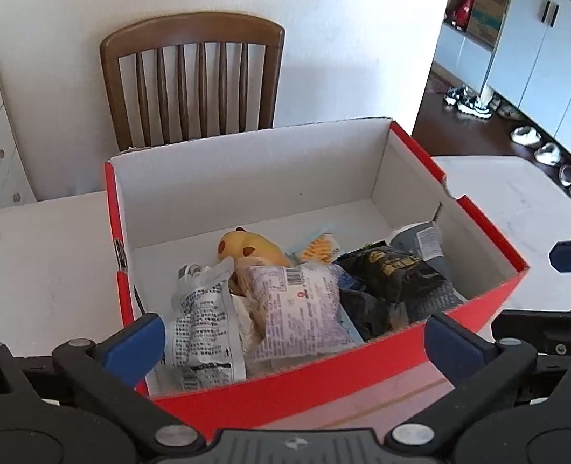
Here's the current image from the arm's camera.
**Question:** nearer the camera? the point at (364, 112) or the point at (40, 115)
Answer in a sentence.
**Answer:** Of the two, the point at (364, 112) and the point at (40, 115), the one nearest the camera is the point at (40, 115).

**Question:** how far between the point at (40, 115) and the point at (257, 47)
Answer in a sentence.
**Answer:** The straight-line distance between the point at (40, 115) and the point at (257, 47) is 611 mm.

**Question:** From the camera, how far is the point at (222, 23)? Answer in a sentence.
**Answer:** The depth of the point at (222, 23) is 882 mm.

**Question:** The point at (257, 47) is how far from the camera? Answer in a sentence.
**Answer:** The estimated depth of the point at (257, 47) from the camera is 944 mm.

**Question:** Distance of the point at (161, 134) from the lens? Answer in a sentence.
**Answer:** The range from the camera to the point at (161, 134) is 1052 mm.

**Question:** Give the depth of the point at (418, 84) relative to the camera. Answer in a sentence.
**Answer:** The point at (418, 84) lies at roughly 1246 mm from the camera.

